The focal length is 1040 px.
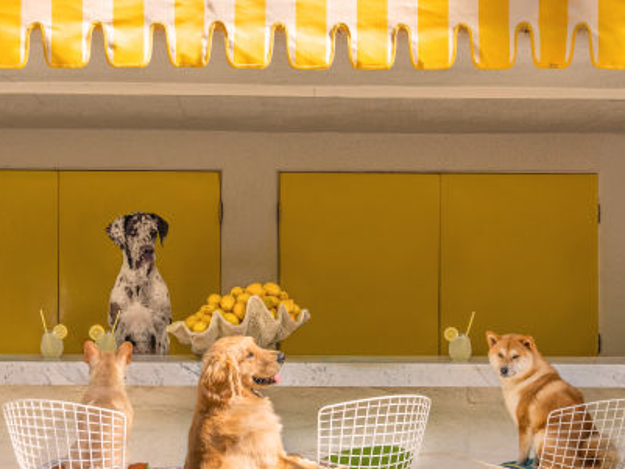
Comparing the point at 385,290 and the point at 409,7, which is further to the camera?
the point at 385,290

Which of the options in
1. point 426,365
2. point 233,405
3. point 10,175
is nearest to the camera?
point 233,405

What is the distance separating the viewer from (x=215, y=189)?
733cm

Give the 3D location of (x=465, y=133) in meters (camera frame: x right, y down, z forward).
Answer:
(1.07, -0.71, 7.50)

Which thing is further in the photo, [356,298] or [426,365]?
[356,298]

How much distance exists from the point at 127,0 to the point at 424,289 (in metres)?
4.20

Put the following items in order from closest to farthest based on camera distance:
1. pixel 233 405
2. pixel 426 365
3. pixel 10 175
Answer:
pixel 233 405 → pixel 426 365 → pixel 10 175

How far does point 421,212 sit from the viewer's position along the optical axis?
7.49 meters

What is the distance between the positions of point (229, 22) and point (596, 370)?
85.1 inches

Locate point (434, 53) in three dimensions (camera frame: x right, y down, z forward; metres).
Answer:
(0.43, -0.64, 3.78)

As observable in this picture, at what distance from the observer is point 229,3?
3744mm

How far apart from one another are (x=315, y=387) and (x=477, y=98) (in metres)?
1.98

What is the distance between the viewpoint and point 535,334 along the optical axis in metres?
7.55

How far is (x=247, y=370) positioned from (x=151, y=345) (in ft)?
4.15

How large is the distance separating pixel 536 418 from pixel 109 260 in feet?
13.0

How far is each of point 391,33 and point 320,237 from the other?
12.1 ft

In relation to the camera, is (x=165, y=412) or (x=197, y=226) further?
(x=197, y=226)

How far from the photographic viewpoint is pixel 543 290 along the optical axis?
755 centimetres

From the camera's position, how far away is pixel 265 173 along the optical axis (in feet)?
24.2

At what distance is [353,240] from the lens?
24.4ft

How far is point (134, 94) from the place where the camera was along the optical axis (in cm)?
567

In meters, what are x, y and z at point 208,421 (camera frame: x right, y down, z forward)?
(-0.38, 0.68, 3.73)

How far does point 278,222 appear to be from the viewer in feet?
24.3
